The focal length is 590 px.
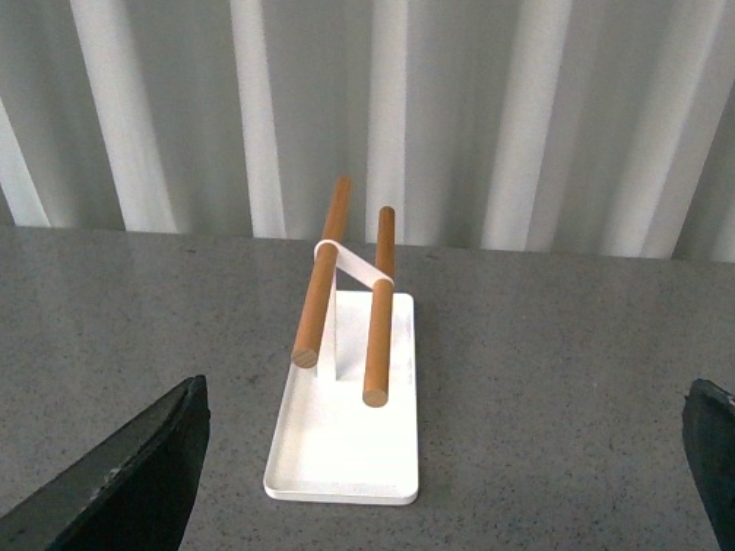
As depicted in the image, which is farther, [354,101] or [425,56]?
[354,101]

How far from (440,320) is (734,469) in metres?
0.505

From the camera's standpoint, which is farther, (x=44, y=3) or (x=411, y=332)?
(x=44, y=3)

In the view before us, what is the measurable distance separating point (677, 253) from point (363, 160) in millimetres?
426

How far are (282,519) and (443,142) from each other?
1.424 feet

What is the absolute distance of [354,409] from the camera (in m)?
0.476

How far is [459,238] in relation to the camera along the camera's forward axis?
0.741 metres

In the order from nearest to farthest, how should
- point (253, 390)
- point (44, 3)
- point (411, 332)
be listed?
point (253, 390)
point (411, 332)
point (44, 3)

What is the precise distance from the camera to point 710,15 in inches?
21.83

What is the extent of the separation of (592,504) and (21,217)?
2.340 ft

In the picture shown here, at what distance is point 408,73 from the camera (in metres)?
0.601

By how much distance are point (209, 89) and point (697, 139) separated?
0.543 metres

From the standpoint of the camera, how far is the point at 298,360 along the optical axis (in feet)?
1.112

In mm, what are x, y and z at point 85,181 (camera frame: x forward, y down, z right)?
(734, -116, -350)

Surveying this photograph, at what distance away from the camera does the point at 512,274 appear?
672mm

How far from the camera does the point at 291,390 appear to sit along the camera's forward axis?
0.491 m

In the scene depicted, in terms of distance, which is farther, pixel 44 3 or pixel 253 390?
pixel 44 3

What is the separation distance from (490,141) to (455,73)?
89 millimetres

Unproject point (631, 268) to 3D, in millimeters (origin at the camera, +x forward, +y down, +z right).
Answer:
(689, -9, 318)

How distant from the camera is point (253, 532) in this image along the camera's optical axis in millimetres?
382

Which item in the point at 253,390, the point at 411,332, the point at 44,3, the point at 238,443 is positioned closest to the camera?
the point at 238,443

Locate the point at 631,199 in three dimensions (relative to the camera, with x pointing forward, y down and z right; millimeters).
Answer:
(681, -90, 315)

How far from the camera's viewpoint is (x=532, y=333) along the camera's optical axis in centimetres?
57.1
